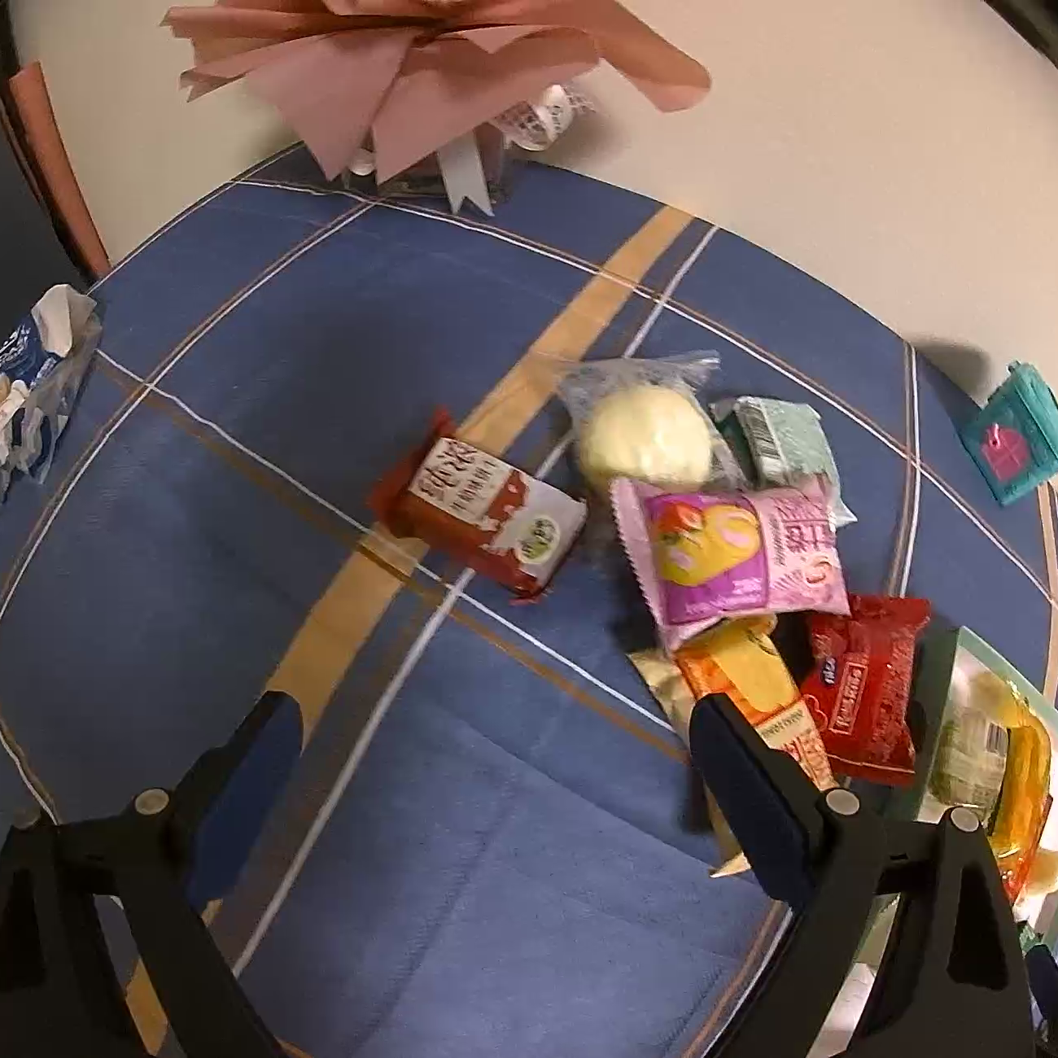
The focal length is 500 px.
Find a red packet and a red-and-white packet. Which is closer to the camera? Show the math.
Red packet: at (859, 684), depth ≈ 15.0 cm
Red-and-white packet: at (456, 497), depth ≈ 18.8 cm
Depths: 15.0 < 18.8
Answer: red packet
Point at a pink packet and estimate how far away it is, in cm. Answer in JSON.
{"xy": [709, 556], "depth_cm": 15.8}
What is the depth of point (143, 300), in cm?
27.4
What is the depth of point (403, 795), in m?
0.168
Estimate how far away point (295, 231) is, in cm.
29.7
